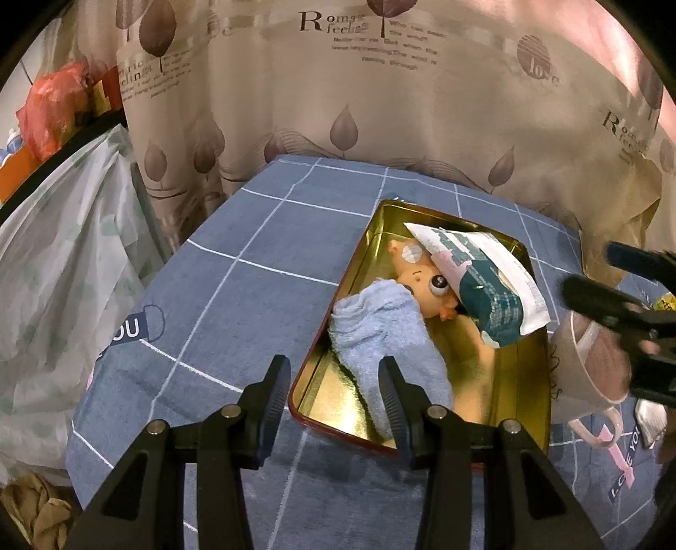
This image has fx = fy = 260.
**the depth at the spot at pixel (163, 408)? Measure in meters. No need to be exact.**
0.16 meters

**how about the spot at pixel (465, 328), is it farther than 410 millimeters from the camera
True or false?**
False

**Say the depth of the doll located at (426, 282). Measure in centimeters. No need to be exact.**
20 centimeters

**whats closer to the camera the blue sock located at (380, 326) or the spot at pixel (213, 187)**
The blue sock located at (380, 326)

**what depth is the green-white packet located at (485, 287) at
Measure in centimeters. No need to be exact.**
15 centimeters

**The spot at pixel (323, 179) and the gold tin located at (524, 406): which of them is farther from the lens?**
The spot at pixel (323, 179)

